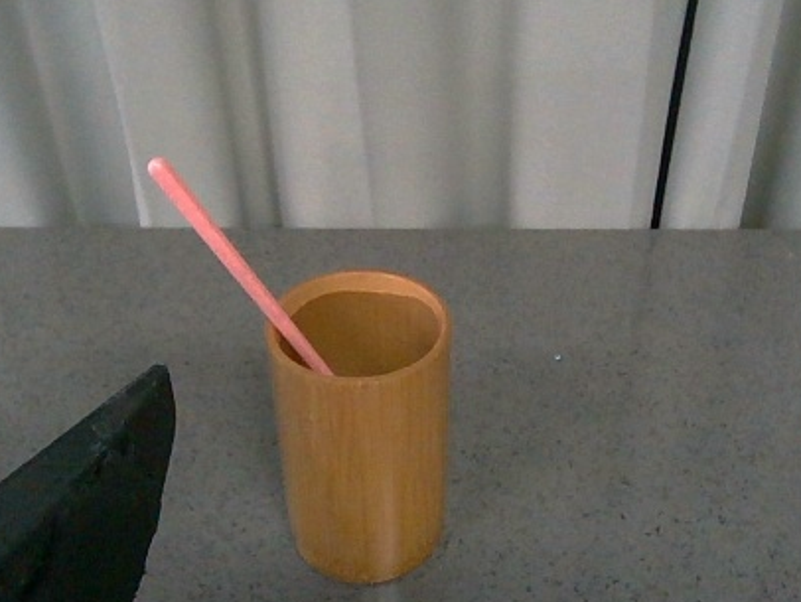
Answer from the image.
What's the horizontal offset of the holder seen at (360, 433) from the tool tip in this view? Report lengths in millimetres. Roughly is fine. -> 32 mm to the left.
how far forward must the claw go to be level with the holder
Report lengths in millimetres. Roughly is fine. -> 159 mm.
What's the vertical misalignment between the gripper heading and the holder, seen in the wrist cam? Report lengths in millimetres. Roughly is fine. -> 171 mm down.
